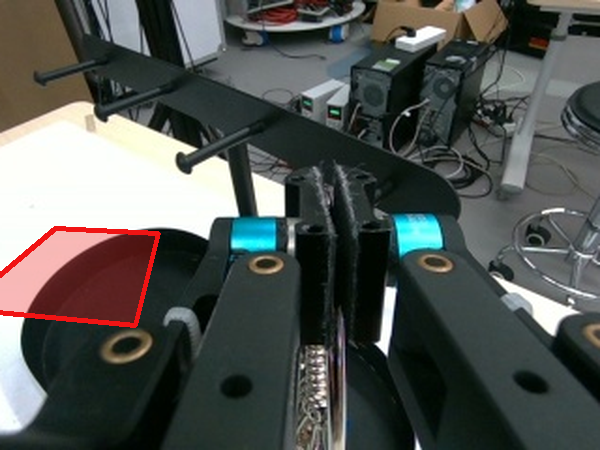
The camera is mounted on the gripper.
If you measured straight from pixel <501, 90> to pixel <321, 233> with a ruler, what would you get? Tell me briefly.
~90.6 inches
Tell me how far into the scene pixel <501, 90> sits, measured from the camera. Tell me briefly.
About 80.4 inches.
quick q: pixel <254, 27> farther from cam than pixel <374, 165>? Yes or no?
yes
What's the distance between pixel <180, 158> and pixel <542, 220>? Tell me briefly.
It's about 54.3 inches.
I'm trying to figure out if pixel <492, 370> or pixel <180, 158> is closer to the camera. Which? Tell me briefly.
Pixel <492, 370> is the nearer one.
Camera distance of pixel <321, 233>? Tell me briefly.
Estimated at 3.4 inches.
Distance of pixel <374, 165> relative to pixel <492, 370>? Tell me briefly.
~4.0 inches
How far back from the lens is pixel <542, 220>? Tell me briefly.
I'd say 50.2 inches.
